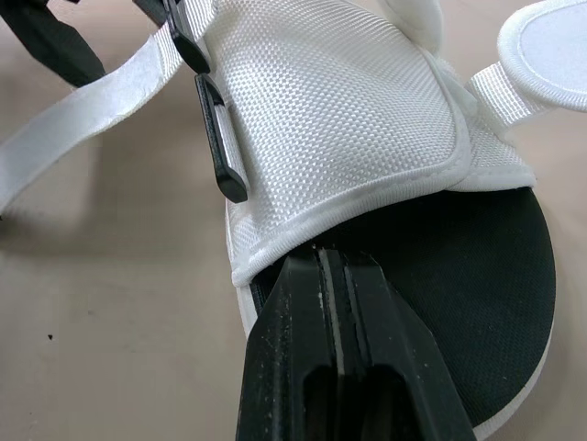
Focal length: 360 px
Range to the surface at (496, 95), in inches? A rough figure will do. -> About 4 in from the camera.
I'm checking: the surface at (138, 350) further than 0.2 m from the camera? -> No
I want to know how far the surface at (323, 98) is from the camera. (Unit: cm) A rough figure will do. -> 10 cm from the camera.
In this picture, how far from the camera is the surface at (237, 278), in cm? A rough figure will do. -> 10 cm or so.
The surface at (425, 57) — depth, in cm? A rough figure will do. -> Its depth is about 13 cm.
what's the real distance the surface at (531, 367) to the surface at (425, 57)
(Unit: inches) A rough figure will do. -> Around 4 in.
